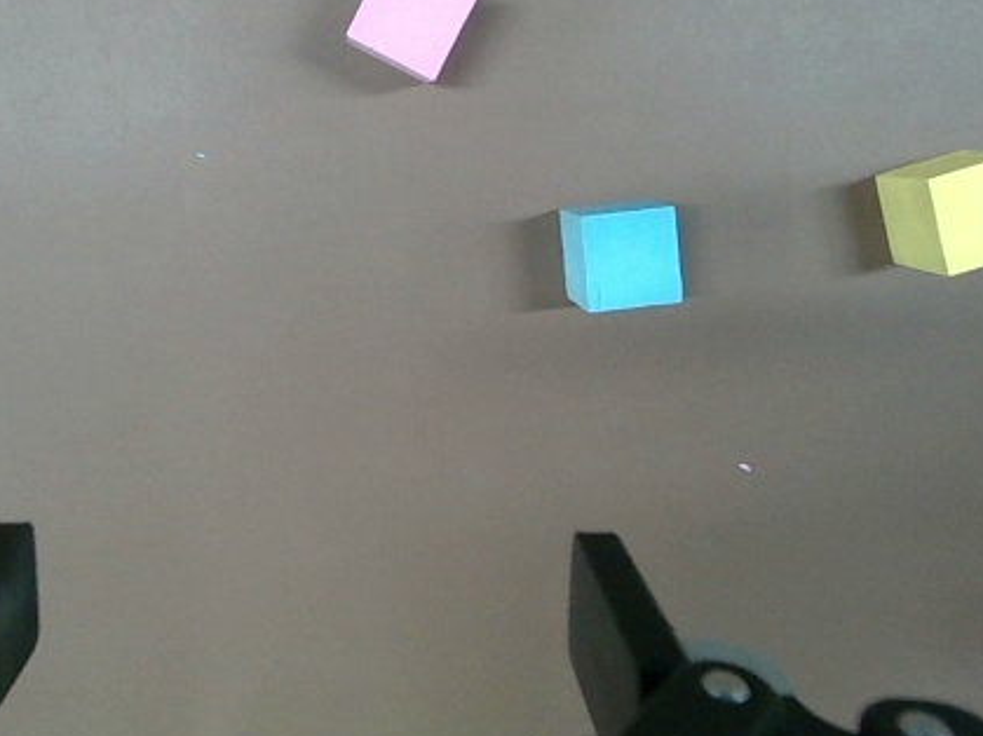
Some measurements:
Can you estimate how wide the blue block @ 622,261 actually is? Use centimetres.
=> 6.9
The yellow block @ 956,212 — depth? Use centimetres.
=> 55.5
